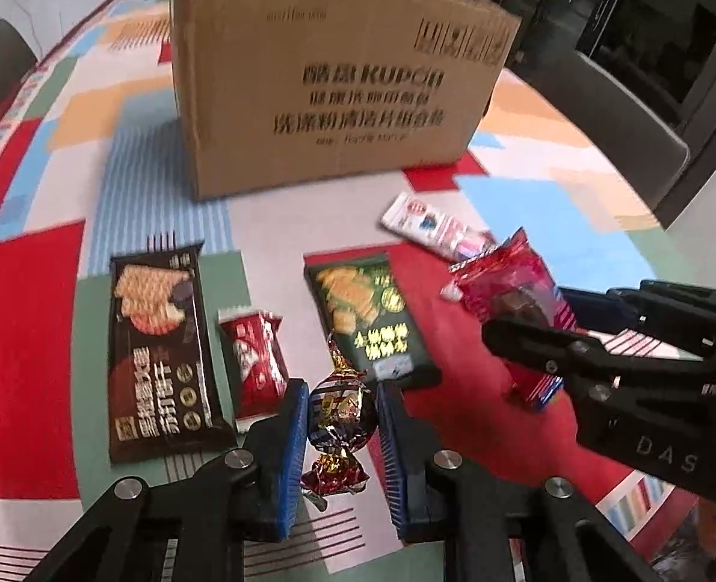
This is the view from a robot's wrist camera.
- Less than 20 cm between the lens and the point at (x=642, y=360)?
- yep
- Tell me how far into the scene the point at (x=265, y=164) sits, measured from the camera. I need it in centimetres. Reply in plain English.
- Roughly 23.3 cm.
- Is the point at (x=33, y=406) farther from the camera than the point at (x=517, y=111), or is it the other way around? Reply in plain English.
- The point at (x=517, y=111) sits farther back.
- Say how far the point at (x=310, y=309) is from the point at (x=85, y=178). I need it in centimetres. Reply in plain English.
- 22.1 cm
